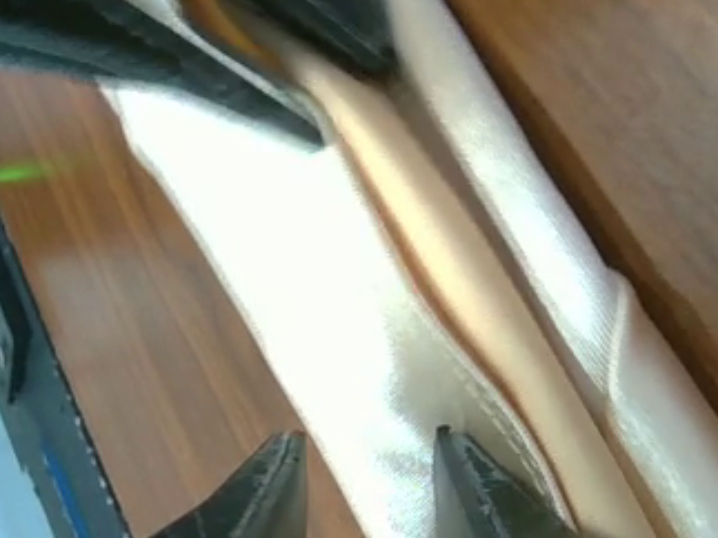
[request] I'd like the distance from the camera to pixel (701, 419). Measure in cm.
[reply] 11.0 cm
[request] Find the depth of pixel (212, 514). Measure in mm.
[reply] 101 mm
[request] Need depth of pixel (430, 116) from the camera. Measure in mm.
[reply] 140 mm
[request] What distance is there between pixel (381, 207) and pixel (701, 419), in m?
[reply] 0.062 m
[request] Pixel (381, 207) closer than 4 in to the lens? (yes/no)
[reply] No
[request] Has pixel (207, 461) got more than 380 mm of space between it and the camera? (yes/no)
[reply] No
